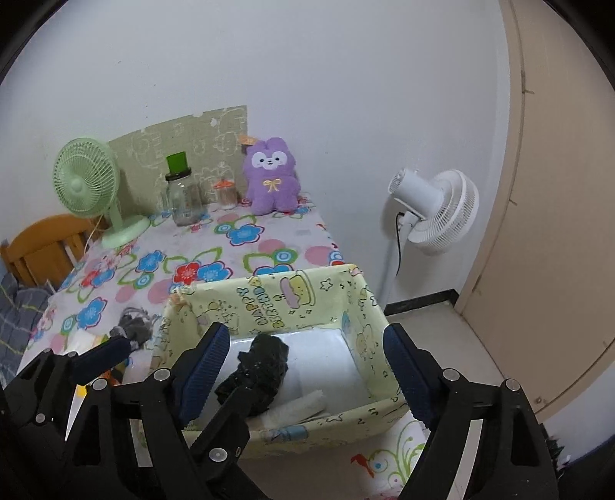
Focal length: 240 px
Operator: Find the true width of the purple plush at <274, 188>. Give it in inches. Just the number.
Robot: 5
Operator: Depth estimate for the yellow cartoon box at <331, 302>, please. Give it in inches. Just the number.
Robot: 10
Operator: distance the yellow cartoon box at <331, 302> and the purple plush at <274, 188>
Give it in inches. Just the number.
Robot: 15
